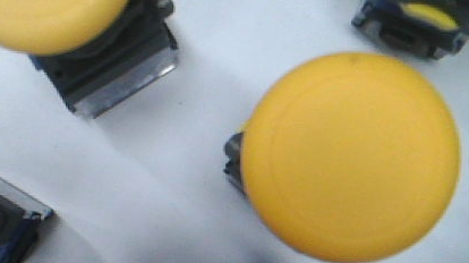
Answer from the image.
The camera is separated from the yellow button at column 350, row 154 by 10 centimeters.
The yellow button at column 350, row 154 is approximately 4 centimeters in width.
